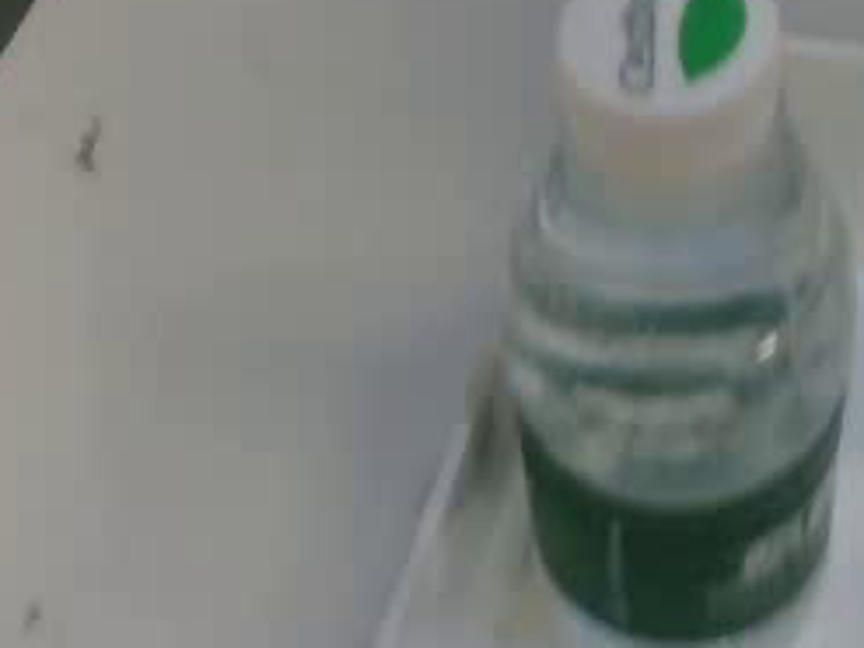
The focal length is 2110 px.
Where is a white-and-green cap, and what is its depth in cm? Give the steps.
Position in the image: (666, 50)
Edge pixels: (557, 77), (778, 77)
Span in pixels = 778 − 557 = 221 px
Physical span ≈ 3.1 cm
Depth = focal length × physical span / span in pixels = 2110 × 3.1 / 221 = 29.6 cm
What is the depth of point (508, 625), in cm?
47.2
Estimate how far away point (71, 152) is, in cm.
56.9
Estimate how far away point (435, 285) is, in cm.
52.5
